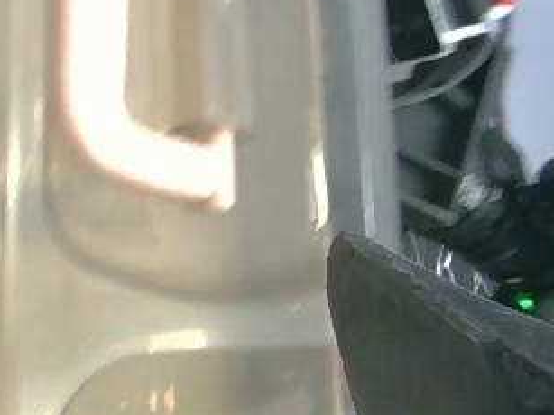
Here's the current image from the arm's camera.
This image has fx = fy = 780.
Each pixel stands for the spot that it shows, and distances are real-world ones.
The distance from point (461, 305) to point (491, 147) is 33.4 cm.
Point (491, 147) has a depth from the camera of 43.1 cm.
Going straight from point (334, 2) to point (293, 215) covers 8.1 cm.
